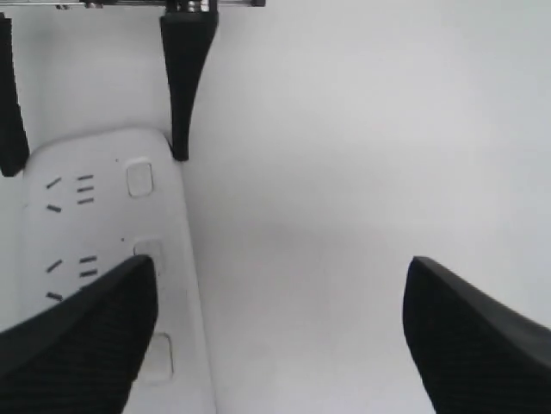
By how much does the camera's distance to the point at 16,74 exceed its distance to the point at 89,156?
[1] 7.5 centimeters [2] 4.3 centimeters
2

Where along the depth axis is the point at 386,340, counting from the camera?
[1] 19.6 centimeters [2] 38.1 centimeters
1

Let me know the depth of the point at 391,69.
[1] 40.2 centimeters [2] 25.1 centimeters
2

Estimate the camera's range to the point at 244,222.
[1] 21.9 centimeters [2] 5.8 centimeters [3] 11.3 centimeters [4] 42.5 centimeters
1

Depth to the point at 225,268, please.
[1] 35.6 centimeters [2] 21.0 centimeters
2

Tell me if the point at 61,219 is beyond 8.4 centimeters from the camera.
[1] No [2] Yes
2

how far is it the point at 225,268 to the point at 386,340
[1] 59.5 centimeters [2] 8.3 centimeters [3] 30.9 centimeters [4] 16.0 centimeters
2

